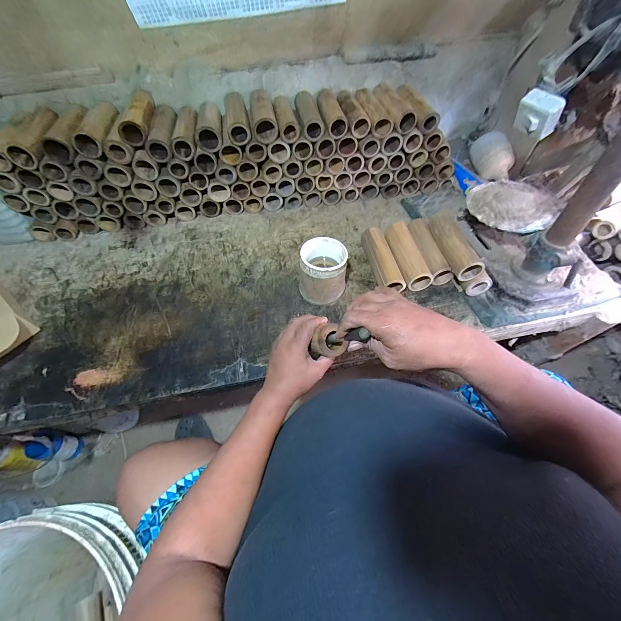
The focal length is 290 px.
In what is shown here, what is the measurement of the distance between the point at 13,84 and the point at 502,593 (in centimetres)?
121.1

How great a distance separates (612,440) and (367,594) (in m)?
0.270

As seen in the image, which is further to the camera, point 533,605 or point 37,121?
point 37,121

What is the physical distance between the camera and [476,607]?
6.62 inches

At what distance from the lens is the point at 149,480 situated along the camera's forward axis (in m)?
0.478

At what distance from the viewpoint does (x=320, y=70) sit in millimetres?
770

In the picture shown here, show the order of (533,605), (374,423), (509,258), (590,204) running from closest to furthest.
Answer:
(533,605), (374,423), (590,204), (509,258)

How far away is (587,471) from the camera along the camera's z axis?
27.0 centimetres

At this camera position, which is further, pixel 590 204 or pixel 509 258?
pixel 509 258

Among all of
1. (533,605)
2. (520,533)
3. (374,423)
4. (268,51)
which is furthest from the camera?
(268,51)

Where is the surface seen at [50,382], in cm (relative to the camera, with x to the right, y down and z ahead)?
(-52.9, 14.6, 59.4)

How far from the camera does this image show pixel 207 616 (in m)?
0.219

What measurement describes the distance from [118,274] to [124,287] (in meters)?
0.051

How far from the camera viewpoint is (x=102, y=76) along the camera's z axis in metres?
0.737

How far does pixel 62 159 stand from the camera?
663 millimetres

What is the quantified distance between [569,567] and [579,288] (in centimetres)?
65.7

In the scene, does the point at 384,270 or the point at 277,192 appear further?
the point at 277,192

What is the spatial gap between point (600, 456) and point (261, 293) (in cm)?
59.8

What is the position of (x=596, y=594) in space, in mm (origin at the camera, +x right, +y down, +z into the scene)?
(163, 161, 166)

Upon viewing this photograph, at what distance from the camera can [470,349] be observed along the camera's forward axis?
0.977 ft

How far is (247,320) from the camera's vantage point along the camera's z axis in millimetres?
651

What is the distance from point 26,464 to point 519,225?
5.054ft

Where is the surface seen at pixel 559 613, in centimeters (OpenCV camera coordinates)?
(13.8, 16.7, 16.1)
